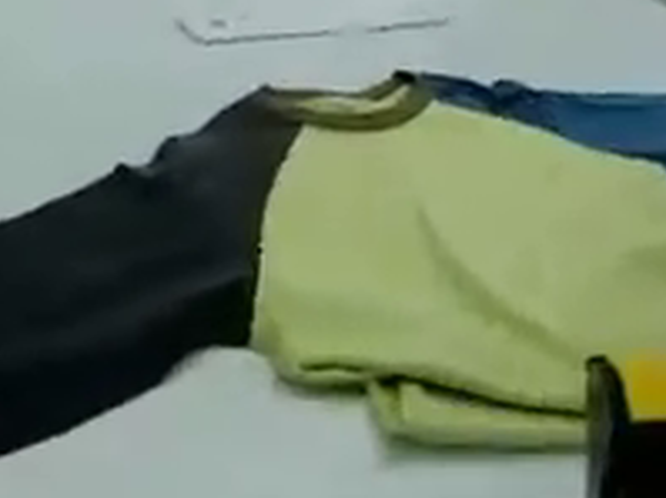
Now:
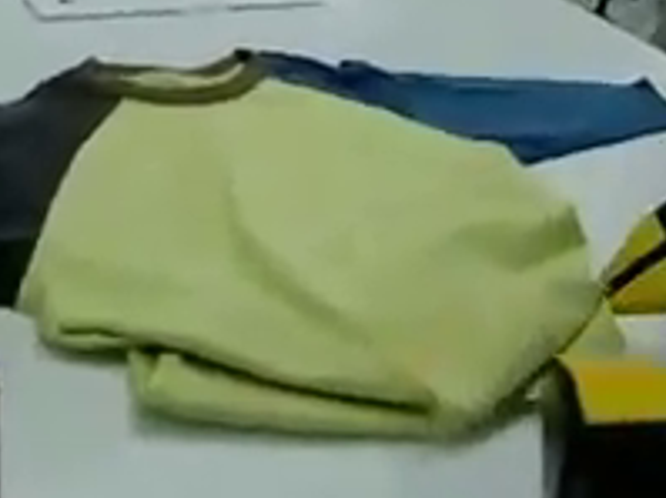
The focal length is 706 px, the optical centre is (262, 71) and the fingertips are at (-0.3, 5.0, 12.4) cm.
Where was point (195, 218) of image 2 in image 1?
[401, 248]
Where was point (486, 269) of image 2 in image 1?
[662, 290]
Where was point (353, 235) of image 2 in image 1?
[538, 259]
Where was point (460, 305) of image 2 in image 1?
[652, 328]
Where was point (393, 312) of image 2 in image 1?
[594, 335]
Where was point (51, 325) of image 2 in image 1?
[291, 363]
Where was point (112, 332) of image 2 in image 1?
[353, 367]
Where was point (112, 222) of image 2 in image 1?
[323, 254]
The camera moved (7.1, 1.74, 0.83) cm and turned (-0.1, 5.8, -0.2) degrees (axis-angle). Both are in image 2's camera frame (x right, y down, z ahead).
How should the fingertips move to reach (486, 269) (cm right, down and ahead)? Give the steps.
In image 1: (662, 290)
Lens distortion: too large to triangulate
Estimated depth ~ 33.3 cm
Right of the camera ~ 11.3 cm
Down from the camera ~ 10.0 cm
Offset = (right, down, depth) - fingertips = (11.3, 10.0, 33.3) - (-0.3, 5.0, 12.4) = (11.6, 5.0, 20.9) cm
Would closing now pinch that exact spot? no
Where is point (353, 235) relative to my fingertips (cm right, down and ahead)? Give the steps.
In image 1: (538, 259)
Lens distortion: too large to triangulate
Estimated depth ~ 36.5 cm
Right of the camera ~ 4.8 cm
Down from the camera ~ 8.7 cm
Offset = (right, down, depth) - fingertips = (4.8, 8.7, 36.5) - (-0.3, 5.0, 12.4) = (5.1, 3.7, 24.1) cm
Would closing now pinch that exact spot? no
